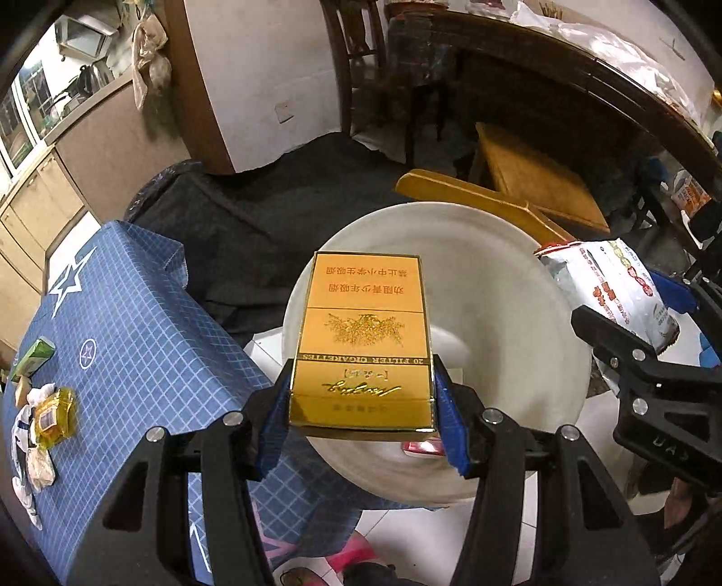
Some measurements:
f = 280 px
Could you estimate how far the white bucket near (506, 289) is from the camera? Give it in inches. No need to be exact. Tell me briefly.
It's roughly 11 inches from the lens.
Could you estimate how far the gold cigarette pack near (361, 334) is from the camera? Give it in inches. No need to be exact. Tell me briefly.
It's roughly 4 inches from the lens.
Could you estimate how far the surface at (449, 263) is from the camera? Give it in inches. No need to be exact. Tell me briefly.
It's roughly 12 inches from the lens.
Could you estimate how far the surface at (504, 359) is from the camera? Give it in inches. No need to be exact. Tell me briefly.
It's roughly 12 inches from the lens.
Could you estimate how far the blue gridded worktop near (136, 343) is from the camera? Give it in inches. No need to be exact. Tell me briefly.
It's roughly 8 inches from the lens.
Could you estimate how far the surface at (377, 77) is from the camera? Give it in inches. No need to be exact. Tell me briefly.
It's roughly 42 inches from the lens.
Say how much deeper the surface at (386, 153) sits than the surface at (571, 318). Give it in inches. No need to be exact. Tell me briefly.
46 inches behind.
